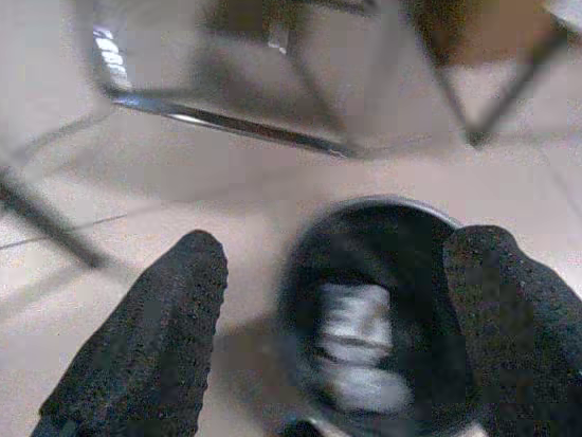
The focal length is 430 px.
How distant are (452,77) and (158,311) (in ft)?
3.038

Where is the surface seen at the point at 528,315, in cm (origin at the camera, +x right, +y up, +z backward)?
(3.8, -1.6, -6.9)

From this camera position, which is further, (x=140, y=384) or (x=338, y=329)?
(x=338, y=329)

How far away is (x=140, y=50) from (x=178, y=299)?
0.851m

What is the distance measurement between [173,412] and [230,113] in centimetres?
76.1

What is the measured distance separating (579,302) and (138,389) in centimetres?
7.0

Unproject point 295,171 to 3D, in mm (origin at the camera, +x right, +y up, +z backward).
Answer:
(9, 82, -768)

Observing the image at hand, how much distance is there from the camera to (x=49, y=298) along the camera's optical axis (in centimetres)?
63.5

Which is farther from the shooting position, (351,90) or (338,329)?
(351,90)

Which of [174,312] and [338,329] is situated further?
[338,329]

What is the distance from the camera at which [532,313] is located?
6.8 cm

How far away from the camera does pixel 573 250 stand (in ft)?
2.525

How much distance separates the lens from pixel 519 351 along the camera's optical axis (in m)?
0.071

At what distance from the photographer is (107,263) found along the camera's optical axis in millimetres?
660

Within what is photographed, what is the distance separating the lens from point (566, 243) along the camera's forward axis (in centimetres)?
77.4

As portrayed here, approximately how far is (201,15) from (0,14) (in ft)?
1.218

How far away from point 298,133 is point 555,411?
0.754 m

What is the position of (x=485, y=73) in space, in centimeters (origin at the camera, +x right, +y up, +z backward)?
(40.4, 30.2, -88.6)

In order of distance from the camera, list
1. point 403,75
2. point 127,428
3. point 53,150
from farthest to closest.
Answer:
point 403,75 → point 53,150 → point 127,428

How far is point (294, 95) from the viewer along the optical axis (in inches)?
32.23

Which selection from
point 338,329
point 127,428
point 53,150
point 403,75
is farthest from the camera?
point 403,75

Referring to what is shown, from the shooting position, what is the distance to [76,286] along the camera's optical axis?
64.5cm

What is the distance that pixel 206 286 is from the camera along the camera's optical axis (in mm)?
89
